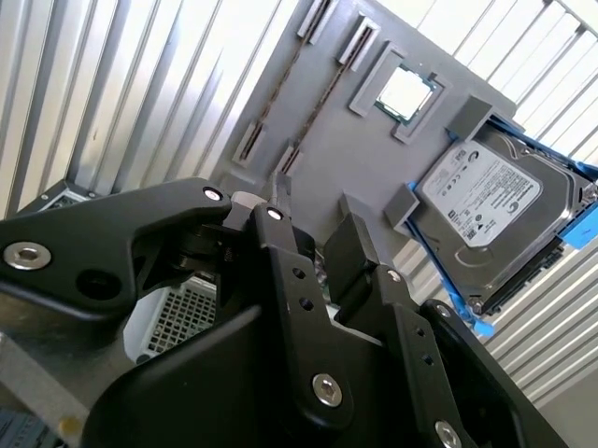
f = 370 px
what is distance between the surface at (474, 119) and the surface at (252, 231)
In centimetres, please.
Roughly 25.5 centimeters
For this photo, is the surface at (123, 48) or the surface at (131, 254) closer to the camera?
The surface at (131, 254)
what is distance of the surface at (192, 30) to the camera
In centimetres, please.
Roughly 28.3 centimeters
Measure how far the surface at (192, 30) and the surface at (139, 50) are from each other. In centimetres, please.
Roughly 4.6 centimeters
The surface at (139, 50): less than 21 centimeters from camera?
No
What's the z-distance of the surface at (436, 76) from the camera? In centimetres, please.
Roughly 29.1 centimeters
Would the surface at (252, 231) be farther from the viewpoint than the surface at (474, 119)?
No
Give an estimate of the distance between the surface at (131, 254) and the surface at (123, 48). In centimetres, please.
Roughly 28.1 centimeters
